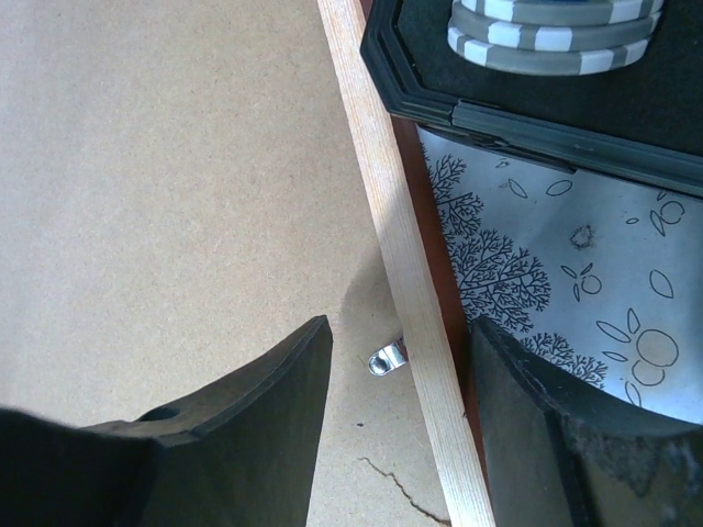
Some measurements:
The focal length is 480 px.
| distance from camera to the clip @ x=388, y=357 | 15.5 cm |
| gripper lateral delta to the rail @ x=388, y=209 | 0.3 cm to the left |
| end effector to the rail @ x=388, y=209 axial | 2.3 cm |
| side offset the clip @ x=388, y=357 | 0.4 cm to the left |
